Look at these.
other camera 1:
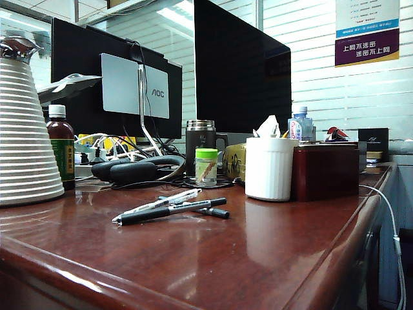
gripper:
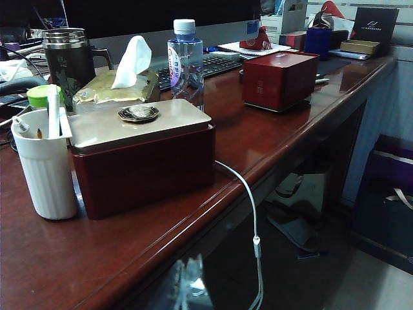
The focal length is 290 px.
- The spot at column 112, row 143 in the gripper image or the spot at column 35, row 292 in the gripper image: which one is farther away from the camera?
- the spot at column 112, row 143 in the gripper image
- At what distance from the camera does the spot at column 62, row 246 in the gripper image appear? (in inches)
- 11.5 in
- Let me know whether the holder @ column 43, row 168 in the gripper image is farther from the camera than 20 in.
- no
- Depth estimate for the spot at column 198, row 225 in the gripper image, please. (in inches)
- 12.8 in
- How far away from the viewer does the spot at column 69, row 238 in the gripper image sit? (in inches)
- 11.9 in
